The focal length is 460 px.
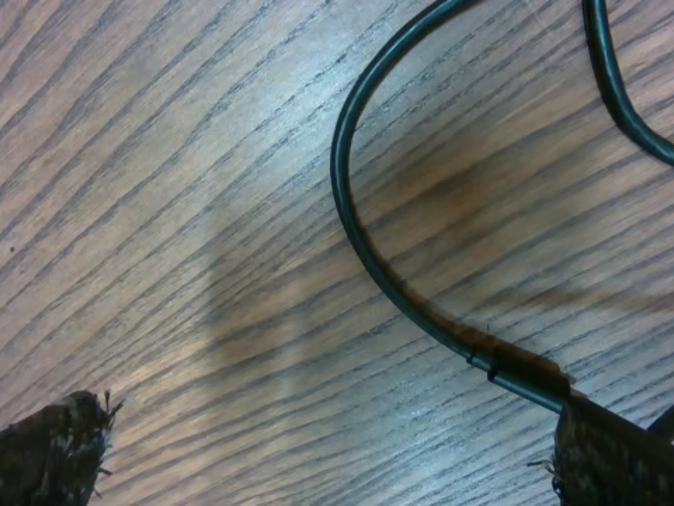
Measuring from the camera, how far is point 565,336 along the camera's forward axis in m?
0.13

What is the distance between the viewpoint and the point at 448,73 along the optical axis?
12.0cm

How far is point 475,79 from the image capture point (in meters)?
0.12

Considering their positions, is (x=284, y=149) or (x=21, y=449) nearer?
(x=21, y=449)

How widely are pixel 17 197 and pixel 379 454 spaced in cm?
14.6

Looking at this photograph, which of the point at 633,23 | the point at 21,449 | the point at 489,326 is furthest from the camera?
the point at 489,326

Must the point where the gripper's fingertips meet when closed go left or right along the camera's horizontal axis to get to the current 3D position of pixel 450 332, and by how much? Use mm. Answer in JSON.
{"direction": "right", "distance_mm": 34}

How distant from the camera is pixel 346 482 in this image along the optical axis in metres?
0.16

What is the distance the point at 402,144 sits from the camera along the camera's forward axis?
126 mm

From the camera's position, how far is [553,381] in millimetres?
136

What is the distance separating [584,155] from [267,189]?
0.09m

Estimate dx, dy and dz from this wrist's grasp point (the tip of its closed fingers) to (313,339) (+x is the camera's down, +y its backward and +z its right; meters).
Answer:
(-0.007, -0.050, -0.007)

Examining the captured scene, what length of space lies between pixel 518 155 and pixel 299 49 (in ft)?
0.22

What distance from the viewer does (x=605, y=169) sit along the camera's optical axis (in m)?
0.12

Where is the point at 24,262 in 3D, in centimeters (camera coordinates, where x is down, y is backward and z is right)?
(0.3, -15.3, -10.5)

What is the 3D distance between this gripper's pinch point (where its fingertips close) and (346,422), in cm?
6.0

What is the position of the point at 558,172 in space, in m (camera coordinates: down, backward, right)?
(-0.022, -0.122, 0.060)

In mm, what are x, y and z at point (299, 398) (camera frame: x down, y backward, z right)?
(48, -151, -12)

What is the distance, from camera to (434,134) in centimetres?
12.4

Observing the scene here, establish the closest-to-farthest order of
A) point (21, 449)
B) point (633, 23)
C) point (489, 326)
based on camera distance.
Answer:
point (21, 449) < point (633, 23) < point (489, 326)

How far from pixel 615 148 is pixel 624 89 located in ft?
0.05

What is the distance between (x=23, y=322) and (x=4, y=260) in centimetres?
2.3

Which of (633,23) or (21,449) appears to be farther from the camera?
(633,23)

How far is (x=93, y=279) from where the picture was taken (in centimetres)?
15.1

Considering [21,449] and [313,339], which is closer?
[21,449]

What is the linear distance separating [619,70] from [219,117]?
0.351 feet

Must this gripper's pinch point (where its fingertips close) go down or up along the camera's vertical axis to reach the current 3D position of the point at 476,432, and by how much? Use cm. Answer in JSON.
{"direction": "down", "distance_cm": 2.3}
